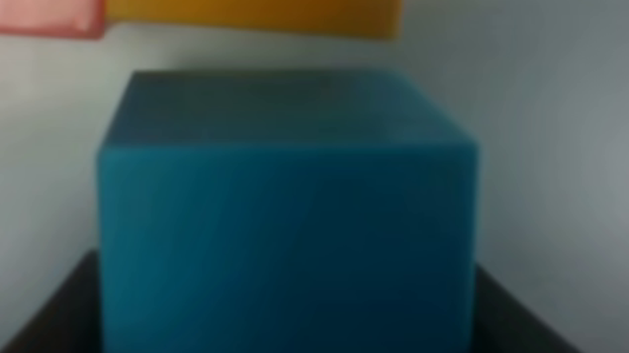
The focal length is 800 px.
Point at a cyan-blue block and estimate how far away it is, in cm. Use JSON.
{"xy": [288, 211], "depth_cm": 8.9}
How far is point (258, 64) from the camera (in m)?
0.142
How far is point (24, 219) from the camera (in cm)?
14.2
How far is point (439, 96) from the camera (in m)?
0.145
